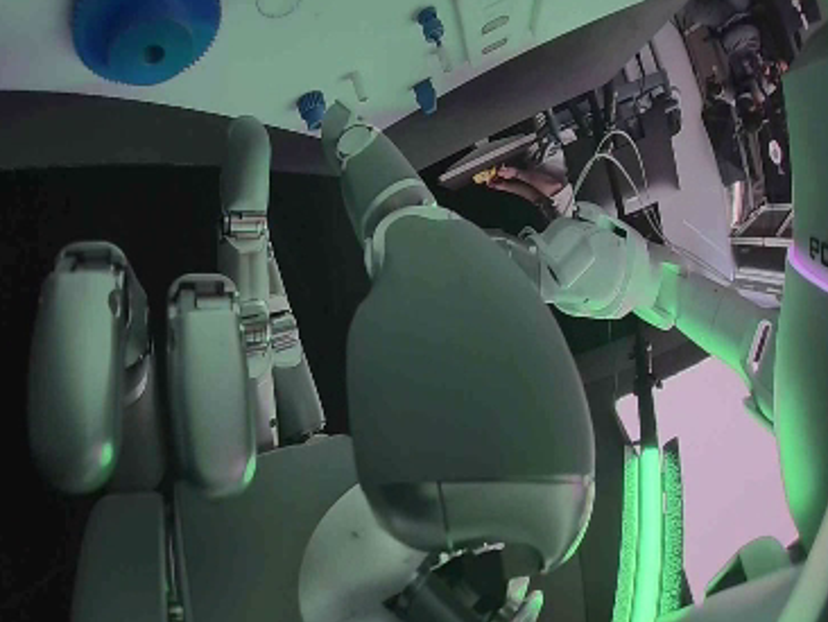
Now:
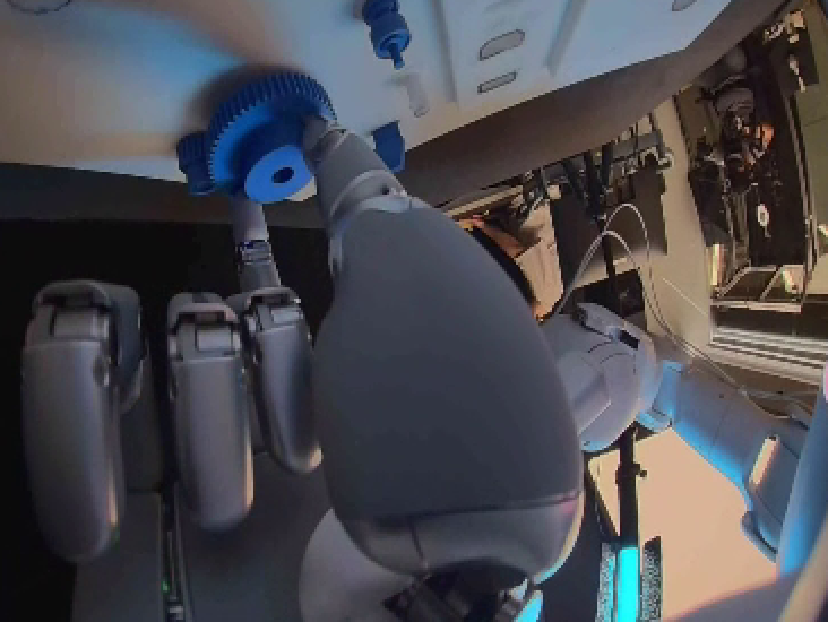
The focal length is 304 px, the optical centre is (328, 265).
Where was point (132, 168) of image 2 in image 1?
[262, 117]
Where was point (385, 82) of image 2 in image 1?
[424, 54]
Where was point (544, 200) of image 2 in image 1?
[556, 145]
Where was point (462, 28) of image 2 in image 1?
[471, 20]
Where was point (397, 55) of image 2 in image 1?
[437, 40]
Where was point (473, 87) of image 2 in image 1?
[479, 50]
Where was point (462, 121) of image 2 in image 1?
[474, 74]
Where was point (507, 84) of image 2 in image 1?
[502, 46]
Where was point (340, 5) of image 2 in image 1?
[406, 16]
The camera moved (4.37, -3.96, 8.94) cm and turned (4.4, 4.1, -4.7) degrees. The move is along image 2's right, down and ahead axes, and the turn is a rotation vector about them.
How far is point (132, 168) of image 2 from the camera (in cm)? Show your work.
Match in image 1: (262, 117)
Lens distortion: too large to triangulate
Depth by eye ≈ 14.0 cm
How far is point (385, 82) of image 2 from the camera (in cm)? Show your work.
Match in image 1: (424, 54)
Lens distortion: too large to triangulate
Depth by eye ≈ 14.3 cm
